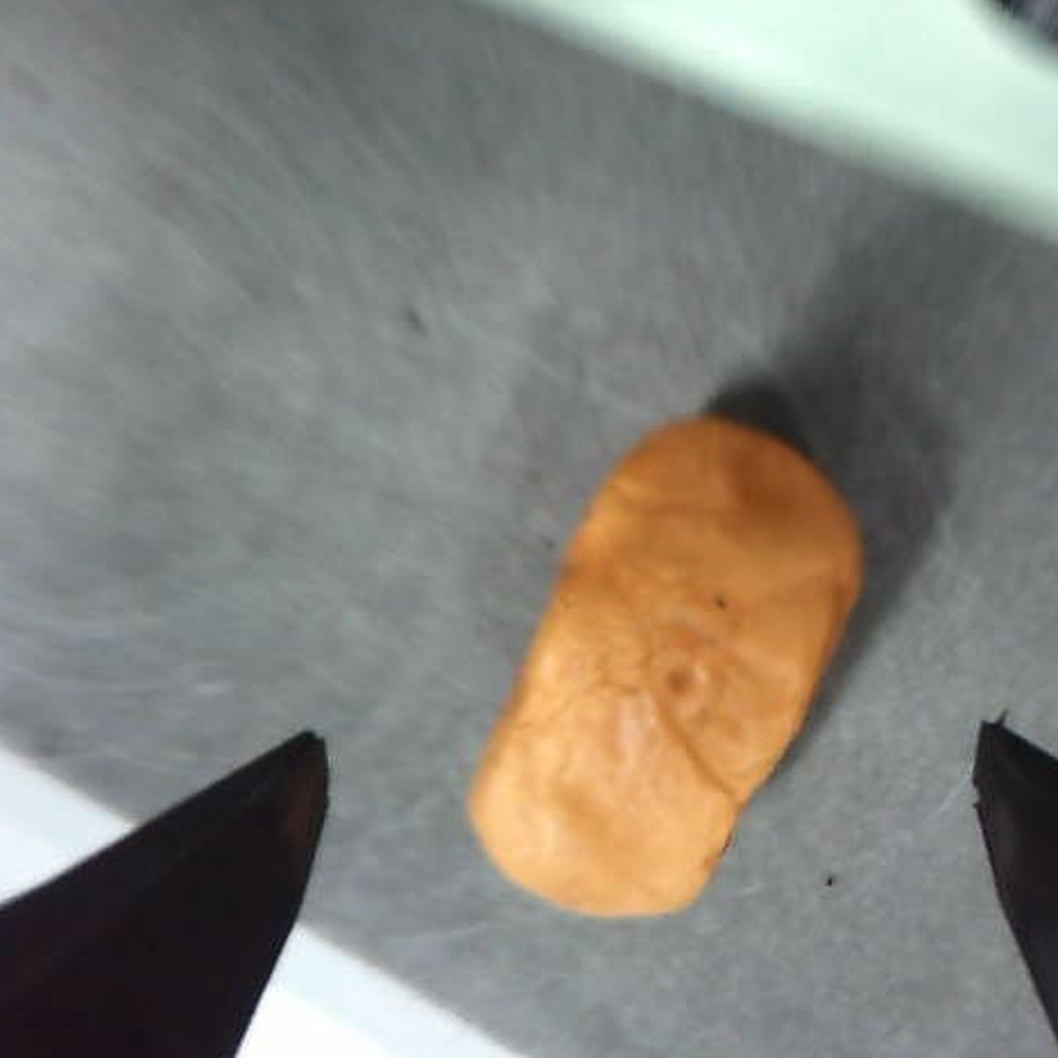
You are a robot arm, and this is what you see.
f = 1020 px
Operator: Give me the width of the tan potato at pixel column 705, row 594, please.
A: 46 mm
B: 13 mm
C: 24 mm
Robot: A
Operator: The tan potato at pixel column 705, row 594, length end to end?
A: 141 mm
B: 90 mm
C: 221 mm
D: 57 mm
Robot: B
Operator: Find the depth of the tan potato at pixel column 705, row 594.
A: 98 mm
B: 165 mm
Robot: B
